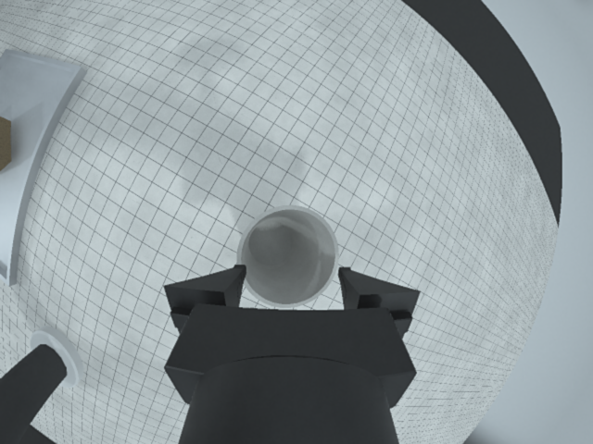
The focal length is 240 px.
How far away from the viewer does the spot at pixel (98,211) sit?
19.8 cm
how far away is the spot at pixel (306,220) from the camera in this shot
18.9 cm
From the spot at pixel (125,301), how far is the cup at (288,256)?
19.0 cm
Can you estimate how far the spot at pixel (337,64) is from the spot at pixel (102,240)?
35.0 cm
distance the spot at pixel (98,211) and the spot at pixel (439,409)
70.6 cm
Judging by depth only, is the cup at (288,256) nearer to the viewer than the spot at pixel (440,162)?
yes
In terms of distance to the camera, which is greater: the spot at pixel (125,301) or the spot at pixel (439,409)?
the spot at pixel (439,409)
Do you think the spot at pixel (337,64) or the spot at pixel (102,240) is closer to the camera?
the spot at pixel (102,240)
